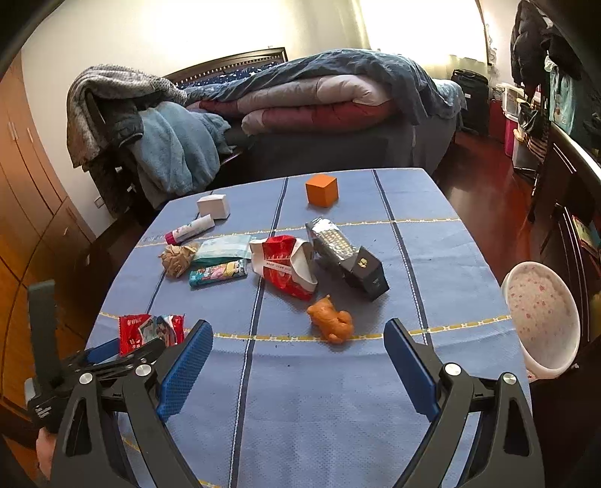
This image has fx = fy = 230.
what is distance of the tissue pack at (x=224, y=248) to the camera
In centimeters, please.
29.5 centimeters

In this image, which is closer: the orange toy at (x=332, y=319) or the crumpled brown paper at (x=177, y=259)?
the orange toy

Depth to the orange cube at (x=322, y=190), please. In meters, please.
0.317 meters

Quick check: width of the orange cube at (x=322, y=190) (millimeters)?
48 millimeters

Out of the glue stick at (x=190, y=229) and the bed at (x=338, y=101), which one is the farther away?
the bed

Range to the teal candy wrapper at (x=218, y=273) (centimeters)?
27.0 centimeters

